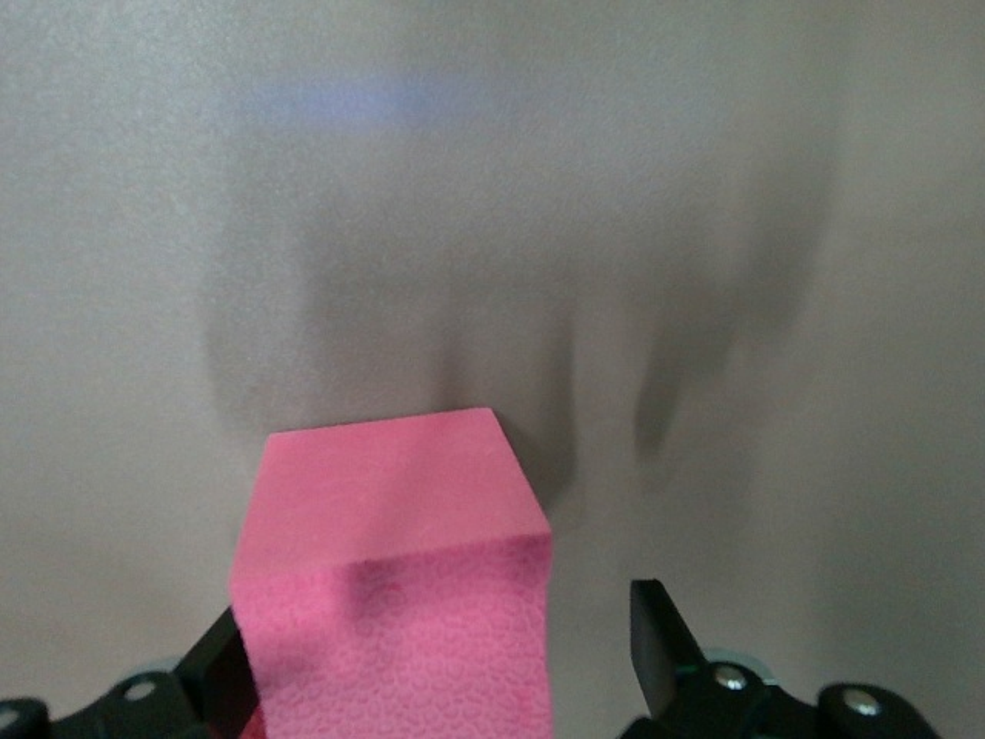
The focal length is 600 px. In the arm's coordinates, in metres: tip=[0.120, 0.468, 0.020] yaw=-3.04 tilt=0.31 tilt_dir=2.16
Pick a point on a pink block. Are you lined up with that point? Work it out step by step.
Pink block: pixel (388, 584)
Spot straight below the gripper: (456, 588)
Offset right in the picture: about -0.016 m
Offset up in the picture: about 0.040 m
Picture right, in the arm's axes = (cos(yaw), sin(yaw)) = (cos(-3.04), sin(-3.04)) = (-0.995, -0.101)
Picture up, in the arm's axes = (-sin(yaw), cos(yaw)) = (0.101, -0.995)
Move = offset right * picture right + offset up * picture up = -0.016 * (-0.995, -0.101) + 0.040 * (0.101, -0.995) = (0.020, -0.038) m
Goal = tip + move = (0.120, 0.468) + (0.020, -0.038) = (0.140, 0.430) m
Distance to move = sqrt(0.020^2 + (-0.038)^2) = 0.043 m
Lined up (within 0.02 m)? 0.043 >= 0.02, so no
